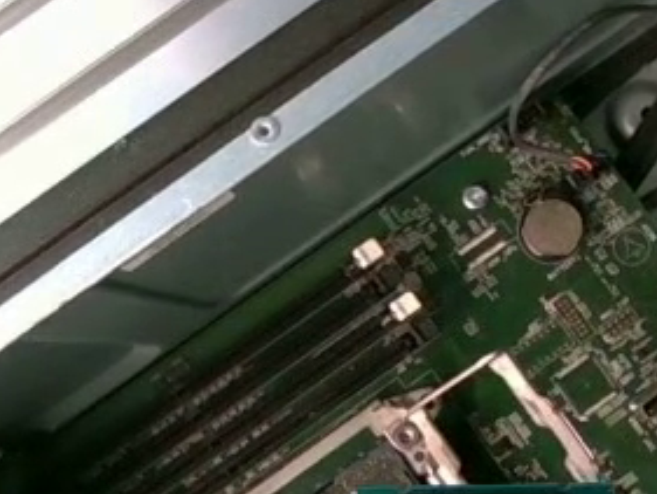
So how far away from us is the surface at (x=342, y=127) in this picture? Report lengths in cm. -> 21.4
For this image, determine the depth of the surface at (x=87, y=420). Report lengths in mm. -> 318
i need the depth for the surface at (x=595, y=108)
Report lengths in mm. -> 323
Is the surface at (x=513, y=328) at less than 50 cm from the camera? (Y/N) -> Y.
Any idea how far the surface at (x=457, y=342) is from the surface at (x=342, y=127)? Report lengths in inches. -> 4.5
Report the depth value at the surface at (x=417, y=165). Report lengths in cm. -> 30.7
